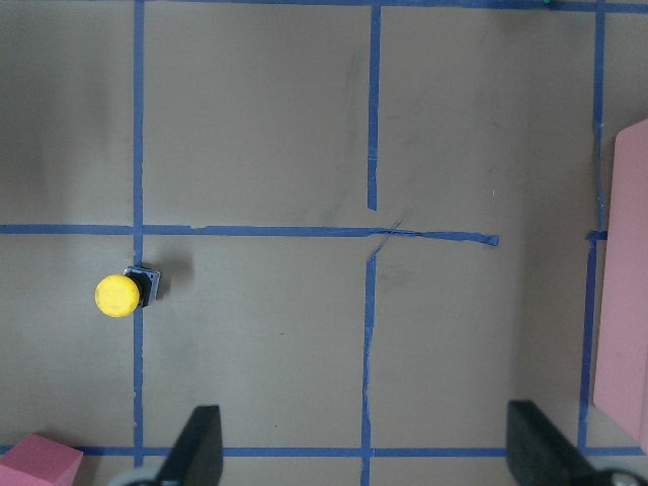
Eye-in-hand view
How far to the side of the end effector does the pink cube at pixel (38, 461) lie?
About 29.7 cm left, I think.
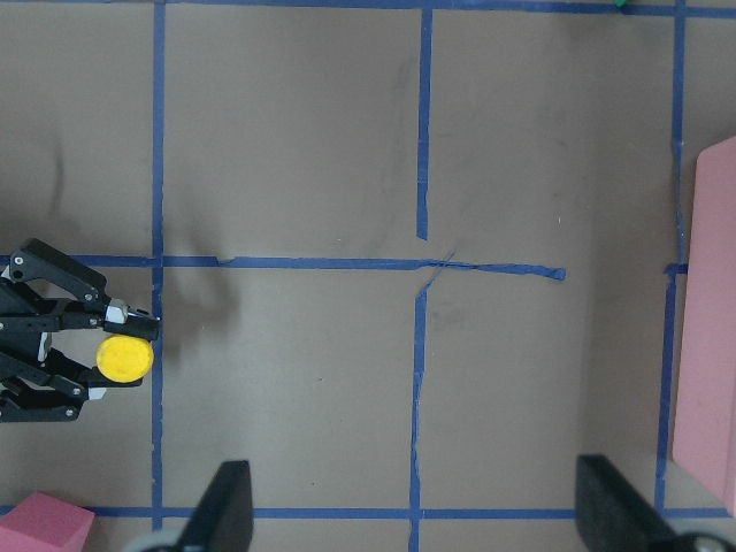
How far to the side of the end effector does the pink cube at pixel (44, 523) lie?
About 29.8 cm left, I think.
